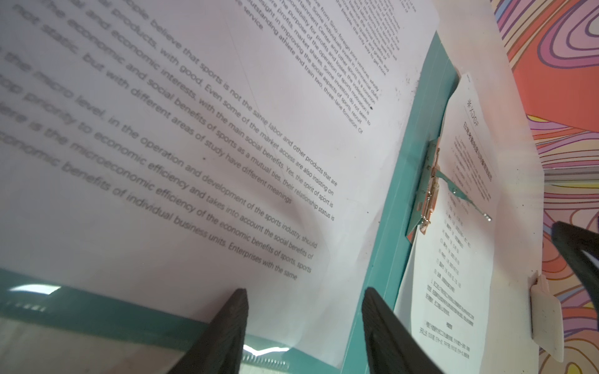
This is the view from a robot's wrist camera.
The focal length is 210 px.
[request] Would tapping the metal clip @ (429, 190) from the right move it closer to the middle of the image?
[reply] yes
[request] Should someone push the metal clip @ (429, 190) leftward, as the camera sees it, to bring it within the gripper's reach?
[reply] yes
